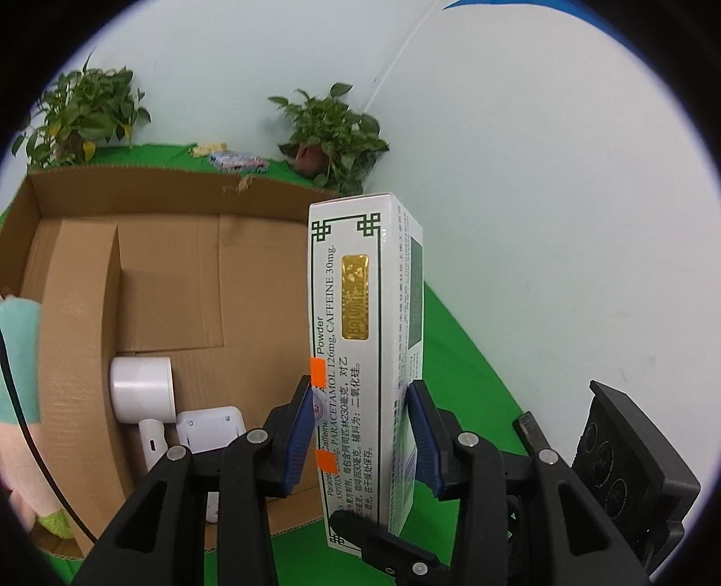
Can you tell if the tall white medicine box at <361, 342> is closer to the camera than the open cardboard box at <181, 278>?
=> yes
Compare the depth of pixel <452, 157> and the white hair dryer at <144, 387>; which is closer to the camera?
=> The white hair dryer at <144, 387> is closer to the camera.
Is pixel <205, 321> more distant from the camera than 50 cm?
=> no
